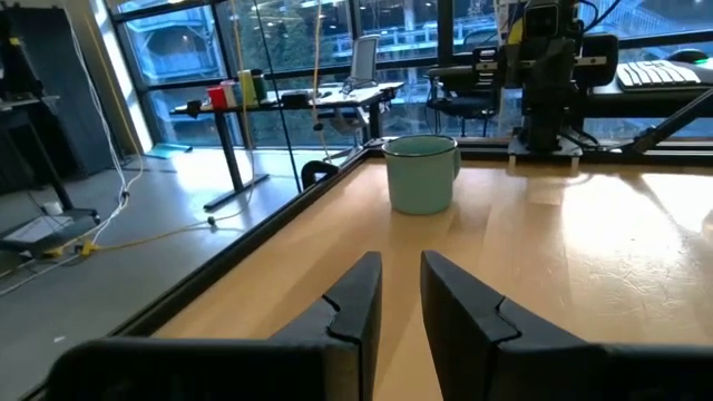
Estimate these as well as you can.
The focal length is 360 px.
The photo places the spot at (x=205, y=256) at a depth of 227cm.
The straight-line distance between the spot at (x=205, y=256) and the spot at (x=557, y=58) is 224cm.
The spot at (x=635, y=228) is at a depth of 44cm.
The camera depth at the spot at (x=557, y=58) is 48cm.
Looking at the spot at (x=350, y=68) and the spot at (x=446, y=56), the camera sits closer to the spot at (x=446, y=56).
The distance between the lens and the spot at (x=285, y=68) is 358cm.
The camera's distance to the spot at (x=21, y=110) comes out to 278cm.
